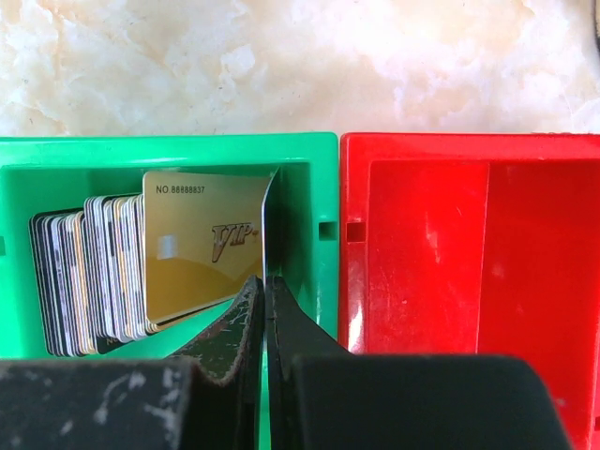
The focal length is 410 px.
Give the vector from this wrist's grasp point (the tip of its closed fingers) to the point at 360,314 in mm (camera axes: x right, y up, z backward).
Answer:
(35, -12, -6)

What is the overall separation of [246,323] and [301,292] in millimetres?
68

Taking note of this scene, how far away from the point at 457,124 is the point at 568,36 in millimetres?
82

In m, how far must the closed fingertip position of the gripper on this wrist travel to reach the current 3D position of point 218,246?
0.031

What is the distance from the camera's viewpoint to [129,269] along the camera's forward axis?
14.0cm

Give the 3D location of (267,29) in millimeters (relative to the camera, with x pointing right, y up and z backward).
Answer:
(-17, 99, -205)

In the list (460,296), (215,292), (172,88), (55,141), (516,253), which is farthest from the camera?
(460,296)

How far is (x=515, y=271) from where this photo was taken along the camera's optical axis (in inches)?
8.70

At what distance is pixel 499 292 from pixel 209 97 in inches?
7.45

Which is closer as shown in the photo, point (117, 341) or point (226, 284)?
point (117, 341)

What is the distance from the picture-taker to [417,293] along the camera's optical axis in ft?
0.786

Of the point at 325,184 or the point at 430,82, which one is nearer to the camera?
the point at 325,184

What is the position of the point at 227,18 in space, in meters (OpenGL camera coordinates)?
(-0.037, 0.103, -0.201)

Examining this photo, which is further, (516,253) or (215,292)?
(516,253)

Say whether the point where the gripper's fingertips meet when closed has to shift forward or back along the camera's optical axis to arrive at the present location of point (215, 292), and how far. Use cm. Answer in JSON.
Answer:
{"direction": "forward", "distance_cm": 2.1}

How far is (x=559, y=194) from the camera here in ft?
0.625

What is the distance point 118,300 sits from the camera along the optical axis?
0.141m

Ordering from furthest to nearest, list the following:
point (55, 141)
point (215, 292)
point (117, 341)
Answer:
point (215, 292)
point (117, 341)
point (55, 141)

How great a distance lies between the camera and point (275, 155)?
13.8 cm

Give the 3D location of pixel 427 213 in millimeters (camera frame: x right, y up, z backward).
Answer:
(72, 7, -233)

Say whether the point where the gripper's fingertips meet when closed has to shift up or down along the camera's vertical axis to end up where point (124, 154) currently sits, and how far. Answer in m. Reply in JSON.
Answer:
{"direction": "up", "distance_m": 0.044}

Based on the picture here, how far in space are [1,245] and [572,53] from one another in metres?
0.295

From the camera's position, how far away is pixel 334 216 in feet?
0.476

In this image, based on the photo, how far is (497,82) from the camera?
23.2 cm

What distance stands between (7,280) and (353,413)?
138 millimetres

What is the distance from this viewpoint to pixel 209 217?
6.25 inches

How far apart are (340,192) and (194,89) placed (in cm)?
10.5
